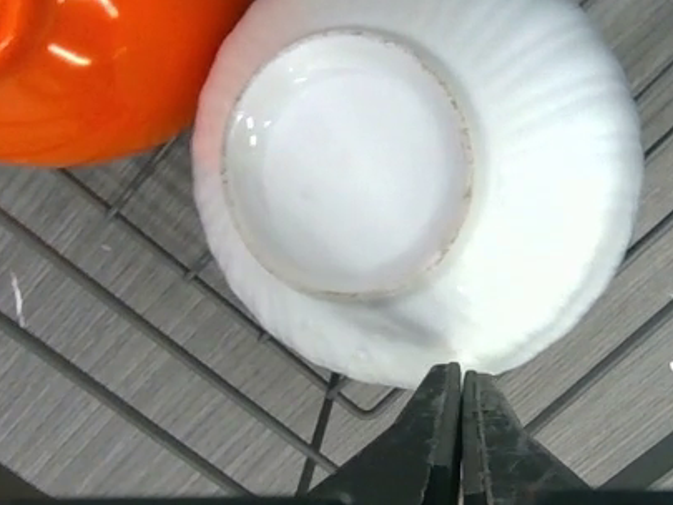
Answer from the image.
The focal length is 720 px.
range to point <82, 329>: 0.281m
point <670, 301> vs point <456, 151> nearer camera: Point <456, 151>
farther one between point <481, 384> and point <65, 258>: Point <65, 258>
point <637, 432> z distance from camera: 0.261m
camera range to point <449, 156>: 0.140m
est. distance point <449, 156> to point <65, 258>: 0.176m
